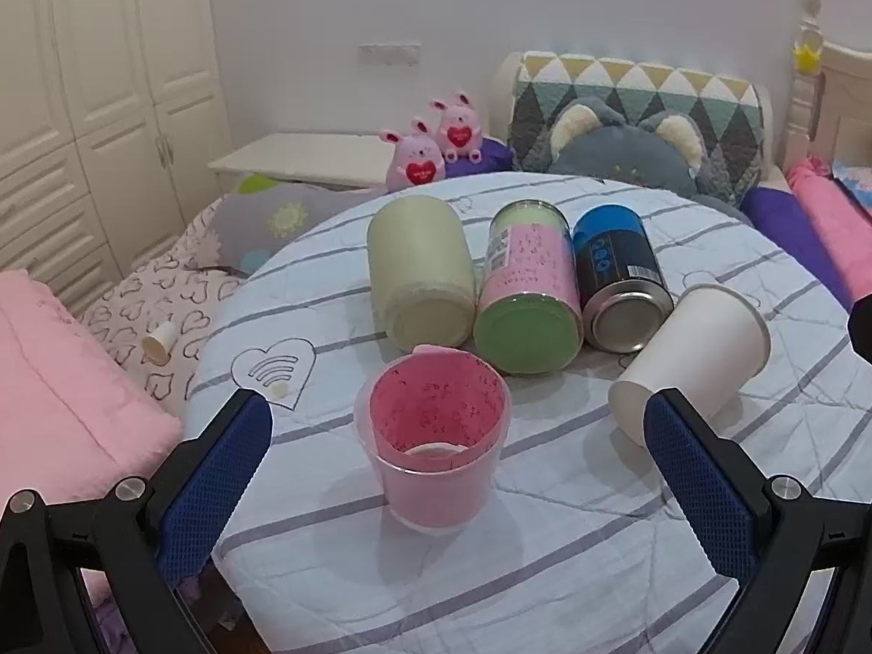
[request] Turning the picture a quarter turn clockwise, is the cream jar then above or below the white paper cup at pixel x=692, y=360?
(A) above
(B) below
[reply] A
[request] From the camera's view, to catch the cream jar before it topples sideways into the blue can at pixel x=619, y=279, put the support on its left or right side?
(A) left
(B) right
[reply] B
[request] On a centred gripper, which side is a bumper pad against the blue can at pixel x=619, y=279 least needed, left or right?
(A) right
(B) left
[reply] B
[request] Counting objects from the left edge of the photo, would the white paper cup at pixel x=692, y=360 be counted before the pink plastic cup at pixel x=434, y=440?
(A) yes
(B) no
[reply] B
